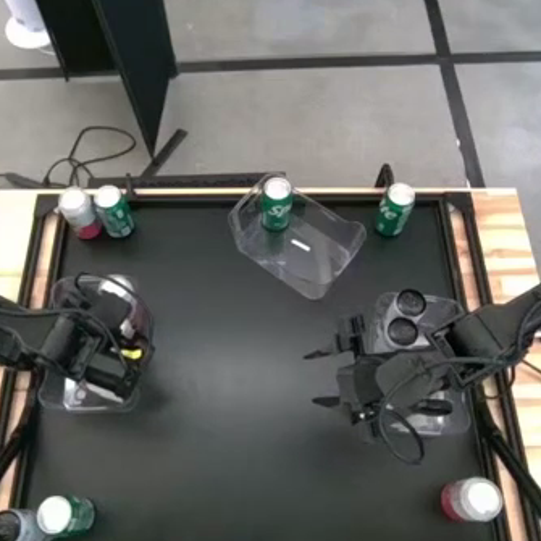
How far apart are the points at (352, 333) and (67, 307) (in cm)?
48.2
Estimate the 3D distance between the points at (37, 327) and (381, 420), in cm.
49.3
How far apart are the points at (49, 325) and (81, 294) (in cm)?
17.7
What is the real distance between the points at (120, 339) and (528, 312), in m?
0.614
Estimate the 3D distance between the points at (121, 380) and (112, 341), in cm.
11.9
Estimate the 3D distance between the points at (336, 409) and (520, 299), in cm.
28.6
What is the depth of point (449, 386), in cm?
65.7
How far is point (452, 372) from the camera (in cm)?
61.8
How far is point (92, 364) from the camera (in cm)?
74.5
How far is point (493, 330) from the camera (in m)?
0.625
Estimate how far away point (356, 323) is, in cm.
70.8
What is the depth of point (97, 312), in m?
0.830
